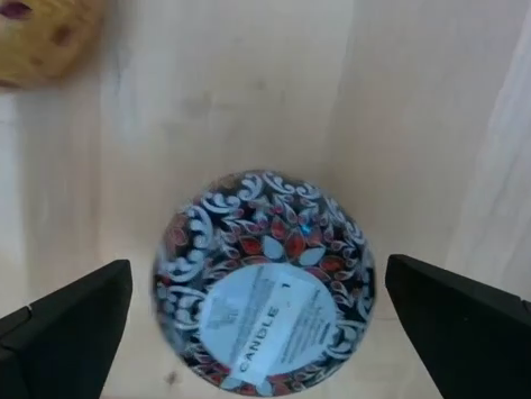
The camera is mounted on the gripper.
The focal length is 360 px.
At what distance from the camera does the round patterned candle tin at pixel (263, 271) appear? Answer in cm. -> 8.0
